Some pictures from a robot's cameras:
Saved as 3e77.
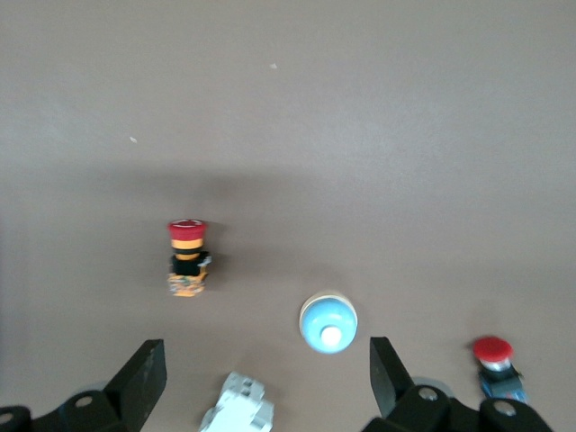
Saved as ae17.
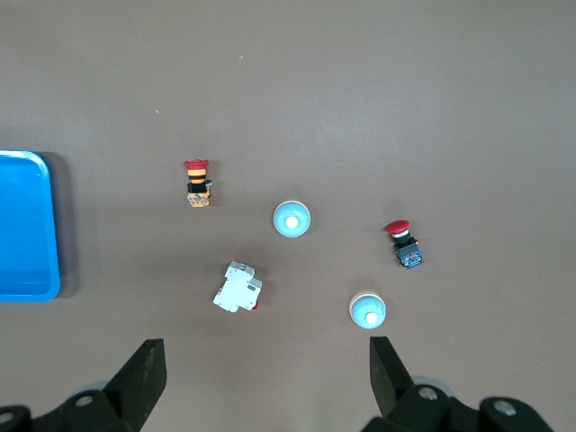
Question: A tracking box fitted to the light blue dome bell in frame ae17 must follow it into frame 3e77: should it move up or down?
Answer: down

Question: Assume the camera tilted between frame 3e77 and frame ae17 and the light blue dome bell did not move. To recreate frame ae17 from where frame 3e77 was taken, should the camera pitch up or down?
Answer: down

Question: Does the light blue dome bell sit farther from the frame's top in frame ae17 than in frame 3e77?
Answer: no

